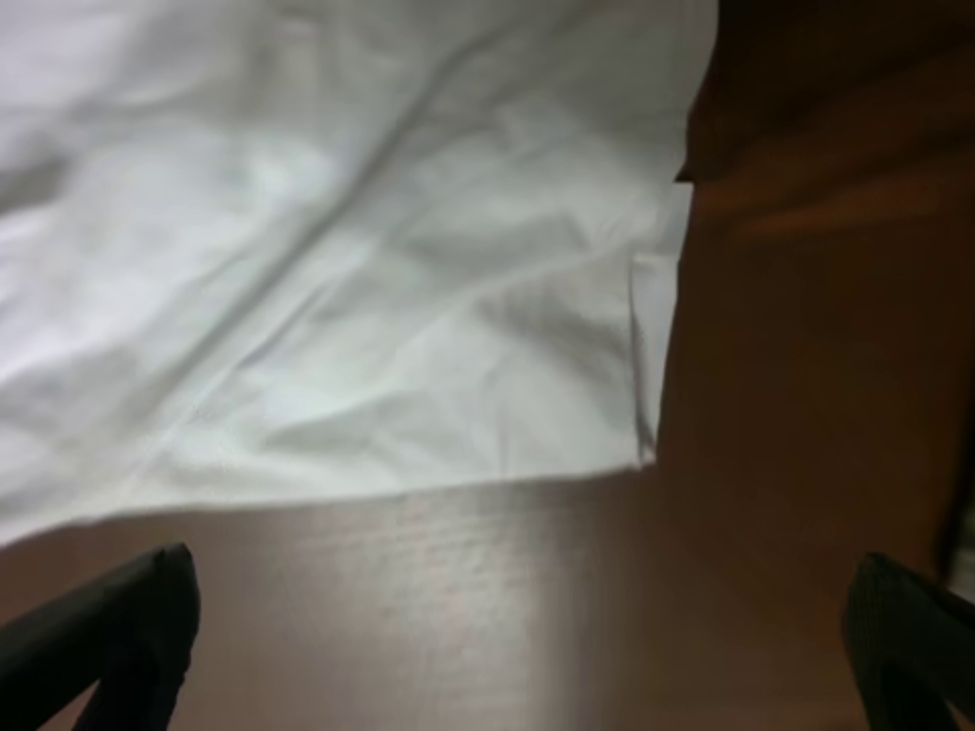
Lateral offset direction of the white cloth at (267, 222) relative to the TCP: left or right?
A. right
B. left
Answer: B. left
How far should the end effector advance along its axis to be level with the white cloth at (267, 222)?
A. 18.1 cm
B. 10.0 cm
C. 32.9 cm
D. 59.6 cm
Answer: B. 10.0 cm
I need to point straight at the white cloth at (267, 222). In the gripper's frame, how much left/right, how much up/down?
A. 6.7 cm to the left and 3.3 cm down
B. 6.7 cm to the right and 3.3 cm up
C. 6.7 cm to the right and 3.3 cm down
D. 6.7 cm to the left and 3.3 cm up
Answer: D. 6.7 cm to the left and 3.3 cm up
